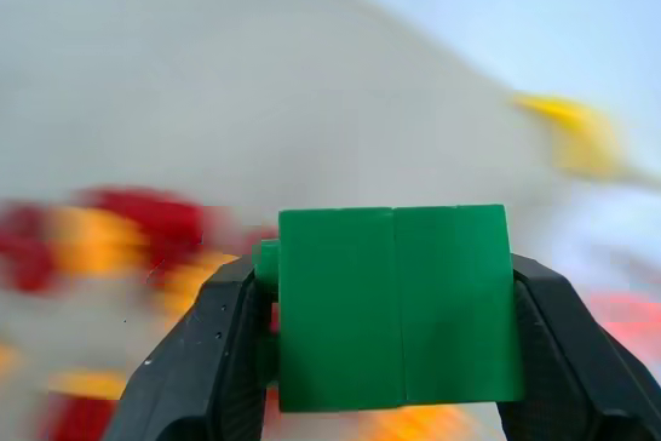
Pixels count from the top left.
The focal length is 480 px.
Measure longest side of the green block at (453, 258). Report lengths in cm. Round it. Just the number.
3
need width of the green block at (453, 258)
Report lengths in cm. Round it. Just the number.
2
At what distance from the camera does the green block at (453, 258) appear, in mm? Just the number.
83
